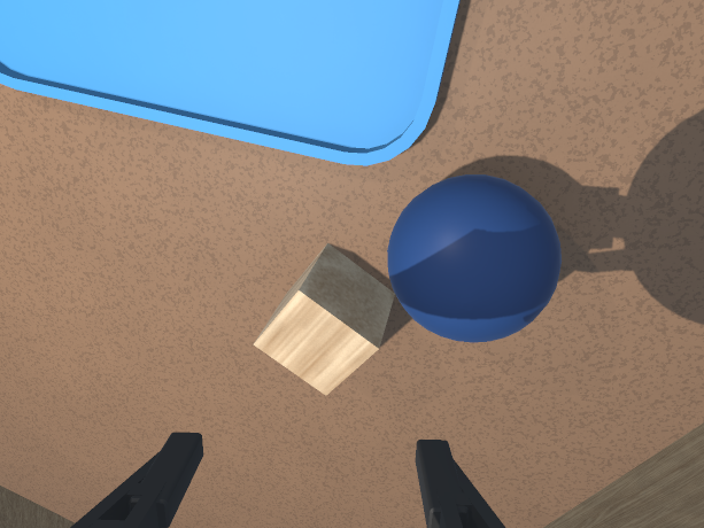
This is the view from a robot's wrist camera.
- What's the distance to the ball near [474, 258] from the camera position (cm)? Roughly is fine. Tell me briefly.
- The depth of the ball near [474, 258] is 15cm.
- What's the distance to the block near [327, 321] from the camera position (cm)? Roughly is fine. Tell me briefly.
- The depth of the block near [327, 321] is 20cm.
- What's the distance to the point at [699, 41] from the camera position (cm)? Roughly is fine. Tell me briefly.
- The depth of the point at [699, 41] is 16cm.
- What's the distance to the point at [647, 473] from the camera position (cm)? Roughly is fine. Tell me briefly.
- The depth of the point at [647, 473] is 139cm.
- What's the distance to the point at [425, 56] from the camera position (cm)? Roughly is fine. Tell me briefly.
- The depth of the point at [425, 56] is 18cm.
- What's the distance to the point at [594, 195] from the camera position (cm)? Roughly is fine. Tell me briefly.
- The depth of the point at [594, 195] is 19cm.
